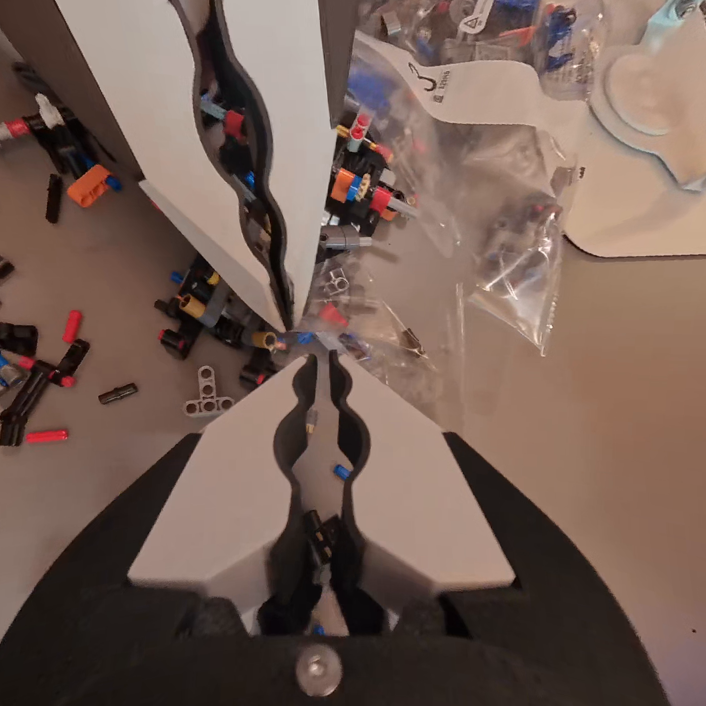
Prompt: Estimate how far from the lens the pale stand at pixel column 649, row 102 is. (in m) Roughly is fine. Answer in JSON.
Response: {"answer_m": 0.30}

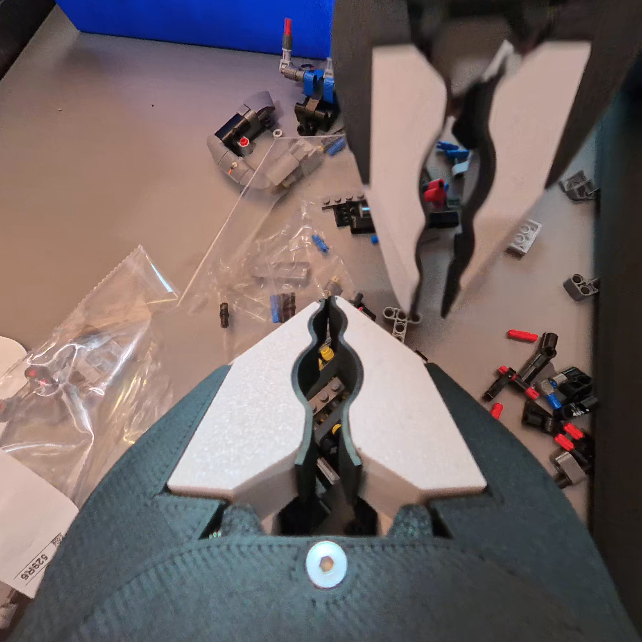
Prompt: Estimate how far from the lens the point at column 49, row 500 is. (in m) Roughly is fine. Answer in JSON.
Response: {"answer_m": 0.16}

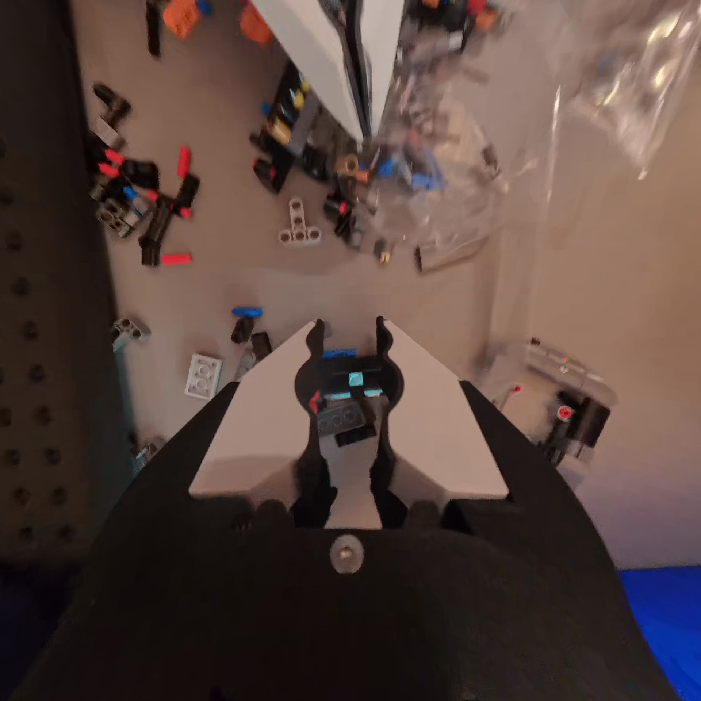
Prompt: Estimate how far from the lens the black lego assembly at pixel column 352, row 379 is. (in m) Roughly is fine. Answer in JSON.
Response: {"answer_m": 0.17}

